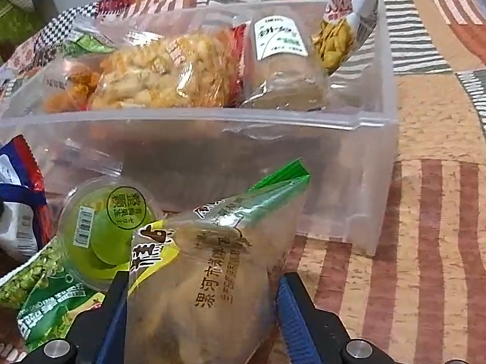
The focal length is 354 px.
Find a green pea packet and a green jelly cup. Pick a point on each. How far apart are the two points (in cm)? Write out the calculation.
Green pea packet: pixel (45, 292), depth ≈ 16.1 cm
Green jelly cup: pixel (101, 228), depth ≈ 16.9 cm
Difference across the image ≈ 4.4 cm
Depth difference = 16.9 − 16.1 = 0.8 cm
Distance = √(difference across the image² + depth difference²) = √(4.4² + 0.8²) = 4.5 cm
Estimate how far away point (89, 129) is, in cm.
17.0
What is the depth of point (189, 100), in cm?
14.9
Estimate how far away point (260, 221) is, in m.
0.106
